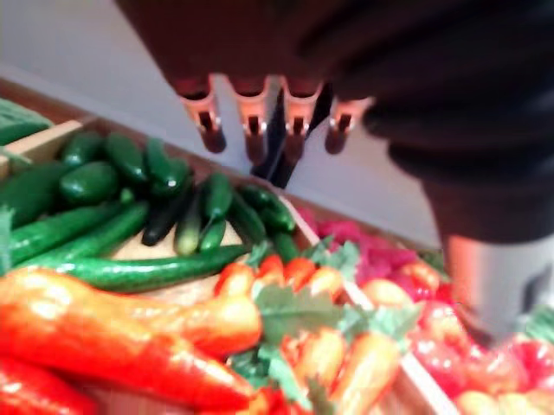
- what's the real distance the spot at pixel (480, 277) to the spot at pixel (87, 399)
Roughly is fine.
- 148 millimeters
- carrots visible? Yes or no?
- yes
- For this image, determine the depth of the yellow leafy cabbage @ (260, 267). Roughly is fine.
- The camera can't see the yellow leafy cabbage from here.
